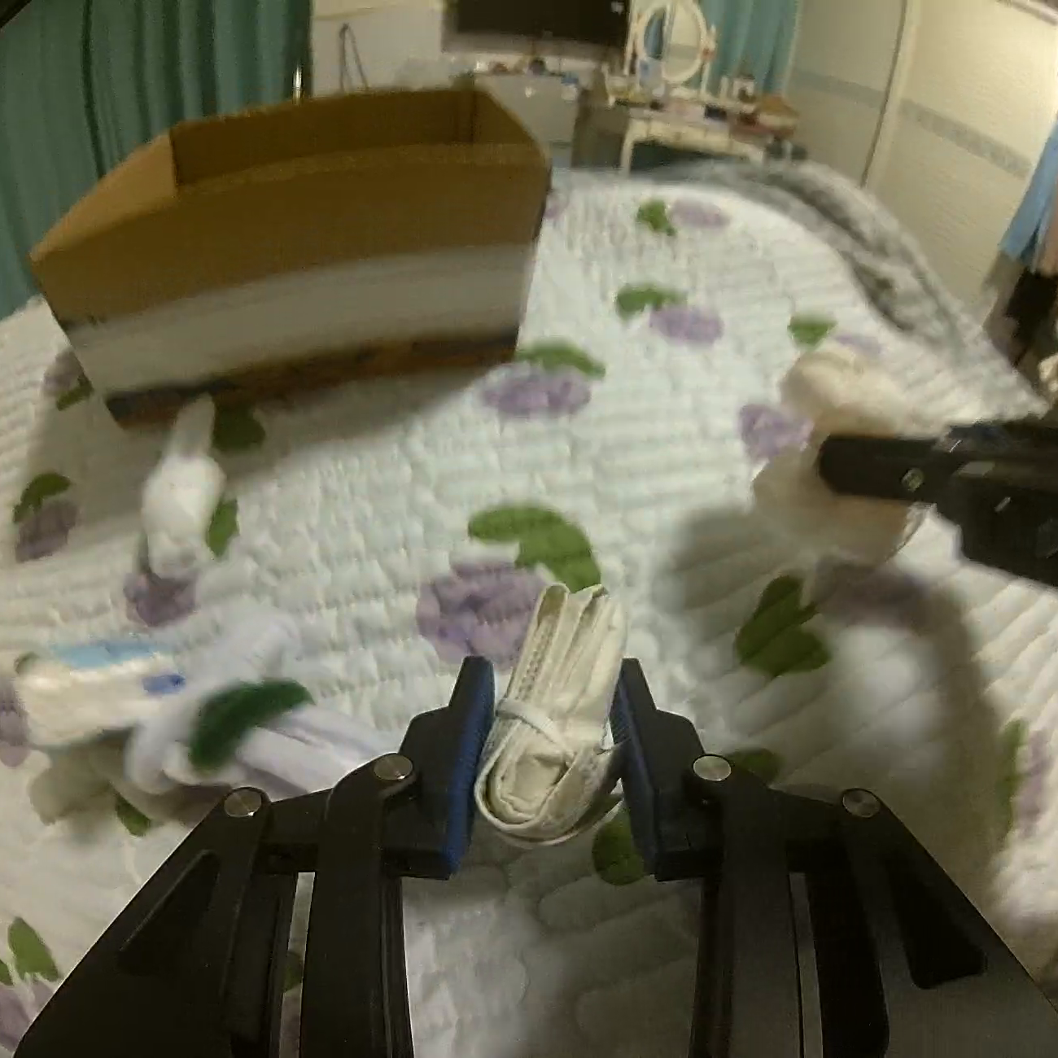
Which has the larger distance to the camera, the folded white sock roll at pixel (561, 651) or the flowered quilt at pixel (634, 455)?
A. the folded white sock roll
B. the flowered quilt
B
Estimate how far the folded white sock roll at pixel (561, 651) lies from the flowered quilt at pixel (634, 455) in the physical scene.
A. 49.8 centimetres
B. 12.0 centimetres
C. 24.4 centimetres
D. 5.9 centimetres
B
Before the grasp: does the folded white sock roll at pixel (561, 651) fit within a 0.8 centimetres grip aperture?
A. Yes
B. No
B
